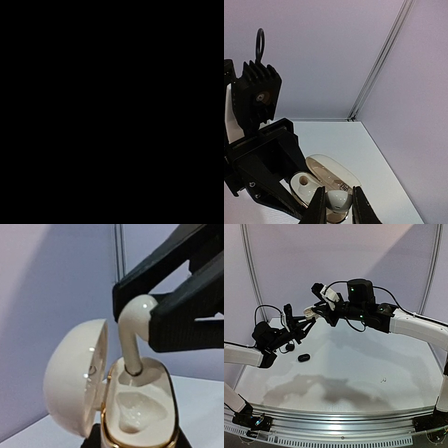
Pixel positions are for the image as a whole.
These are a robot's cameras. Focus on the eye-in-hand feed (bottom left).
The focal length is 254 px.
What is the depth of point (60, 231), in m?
0.676
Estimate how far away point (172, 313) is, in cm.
7.9
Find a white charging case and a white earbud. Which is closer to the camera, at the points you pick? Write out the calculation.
White charging case: pixel (138, 434), depth ≈ 6.1 cm
White earbud: pixel (135, 332), depth ≈ 8.7 cm
Depths: 6.1 < 8.7
Closer to the camera: white charging case
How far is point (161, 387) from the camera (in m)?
0.079
